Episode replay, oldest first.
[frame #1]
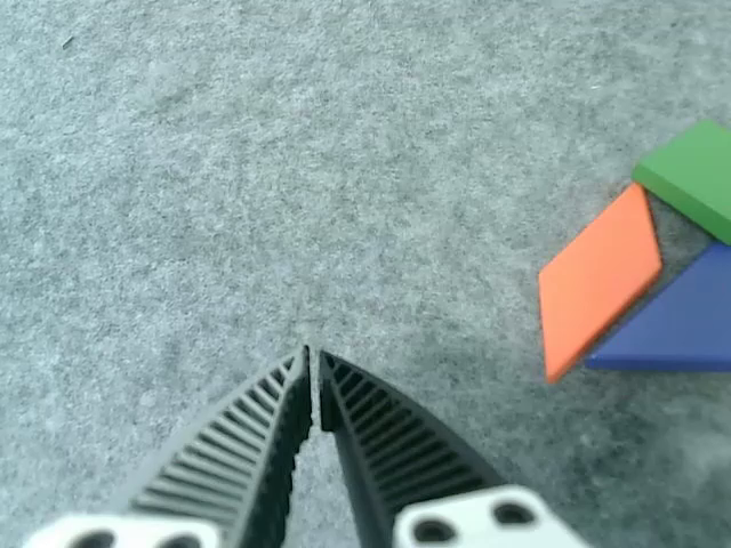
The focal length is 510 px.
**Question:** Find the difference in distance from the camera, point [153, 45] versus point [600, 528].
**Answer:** 4.6in

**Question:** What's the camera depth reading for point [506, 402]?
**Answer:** 6.5in

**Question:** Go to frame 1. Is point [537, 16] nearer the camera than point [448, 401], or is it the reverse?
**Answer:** point [448, 401]

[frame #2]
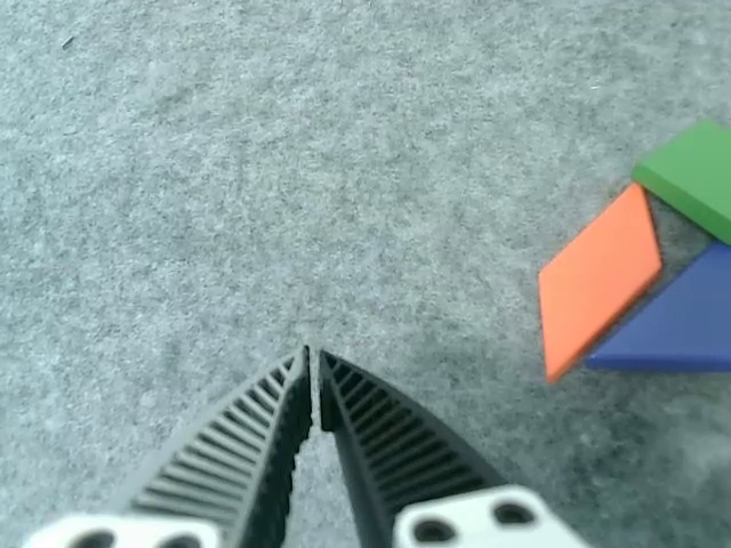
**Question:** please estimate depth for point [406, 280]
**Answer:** 7.2in

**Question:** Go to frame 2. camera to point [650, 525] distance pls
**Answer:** 5.7in

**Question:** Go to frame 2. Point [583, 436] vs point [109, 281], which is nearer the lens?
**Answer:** point [583, 436]

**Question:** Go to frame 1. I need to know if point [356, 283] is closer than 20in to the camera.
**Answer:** yes

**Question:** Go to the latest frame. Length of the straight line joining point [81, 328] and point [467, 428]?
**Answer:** 6.1in

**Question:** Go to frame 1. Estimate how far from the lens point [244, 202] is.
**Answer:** 8.4in

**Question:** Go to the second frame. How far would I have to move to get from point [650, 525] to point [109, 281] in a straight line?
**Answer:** 8.3in

